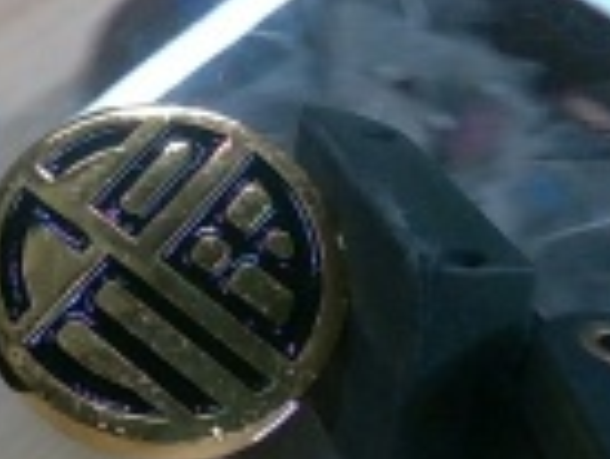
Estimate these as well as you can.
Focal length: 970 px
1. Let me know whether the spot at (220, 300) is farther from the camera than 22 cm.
No
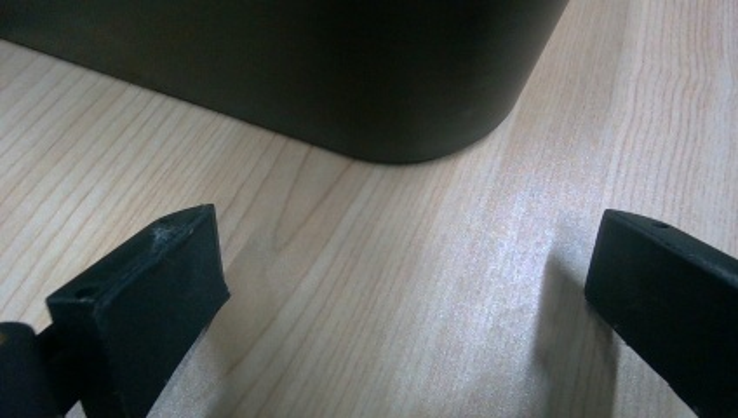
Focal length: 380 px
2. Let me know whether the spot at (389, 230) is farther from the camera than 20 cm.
No
